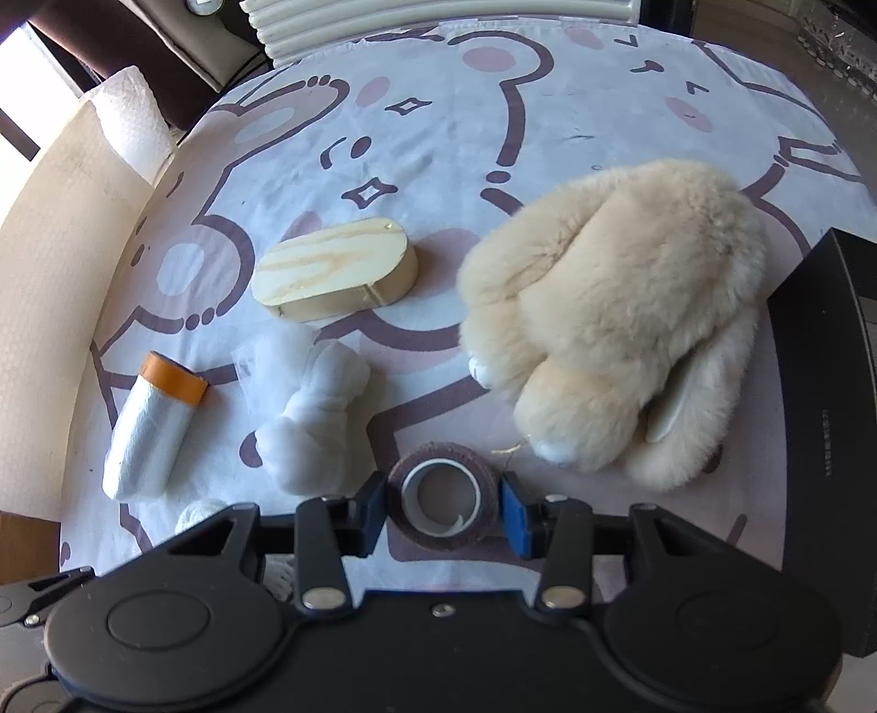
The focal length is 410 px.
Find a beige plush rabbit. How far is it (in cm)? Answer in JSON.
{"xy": [628, 276], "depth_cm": 12.1}
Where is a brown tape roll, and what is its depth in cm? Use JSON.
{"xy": [431, 466], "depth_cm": 13.3}
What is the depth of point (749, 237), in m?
0.122
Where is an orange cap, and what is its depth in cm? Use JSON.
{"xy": [163, 372], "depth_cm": 18.8}
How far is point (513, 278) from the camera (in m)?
0.151
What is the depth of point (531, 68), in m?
0.264
